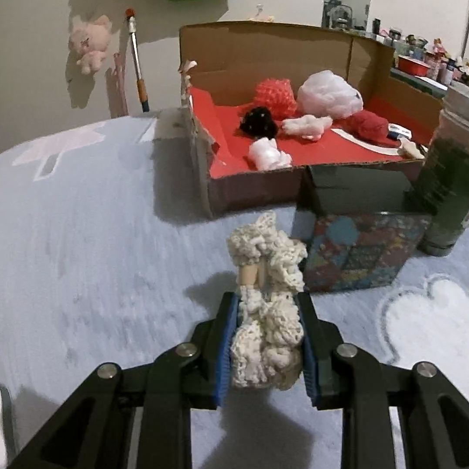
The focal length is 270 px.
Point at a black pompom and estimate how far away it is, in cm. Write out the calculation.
Pixel: (256, 123)
Opposite edges: (241, 121), (275, 122)
Size in the image = √((275 − 241)² + (122 − 121)²) = 34 px
Physical size ≈ 3.9 cm
Distance from the camera = focal length × physical size / size in the image = 270 × 3.9 / 34 = 31.0 cm
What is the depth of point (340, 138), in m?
0.317
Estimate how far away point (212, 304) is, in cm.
14.8
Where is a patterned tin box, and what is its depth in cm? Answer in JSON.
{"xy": [355, 224], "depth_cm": 12.2}
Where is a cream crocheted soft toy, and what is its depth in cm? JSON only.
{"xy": [265, 354], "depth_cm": 9.1}
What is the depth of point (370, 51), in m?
0.376
